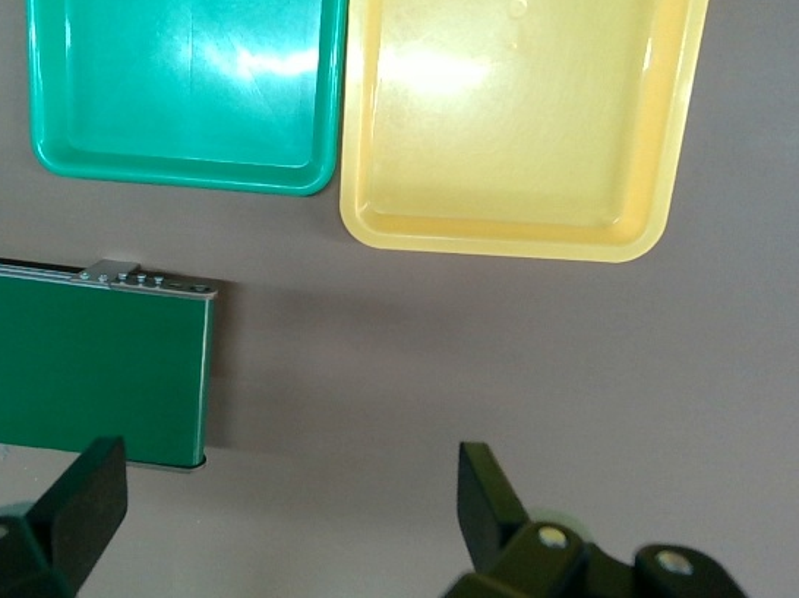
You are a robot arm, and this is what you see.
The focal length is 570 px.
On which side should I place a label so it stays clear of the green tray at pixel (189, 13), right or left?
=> right
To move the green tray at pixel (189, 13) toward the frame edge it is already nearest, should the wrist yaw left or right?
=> right
